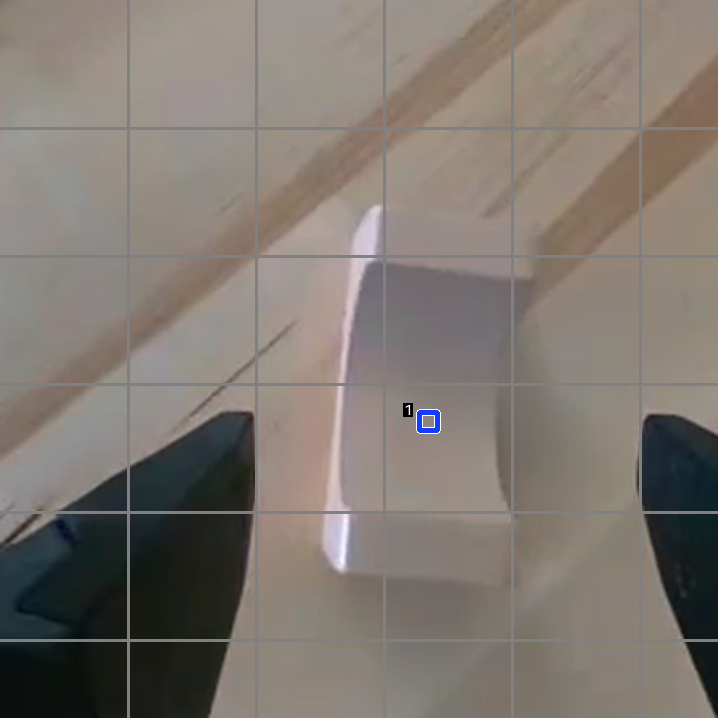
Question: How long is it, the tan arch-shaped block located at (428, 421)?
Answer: Approx. 2.4 in

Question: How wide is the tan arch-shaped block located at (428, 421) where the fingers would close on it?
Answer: Approx. 1.2 in

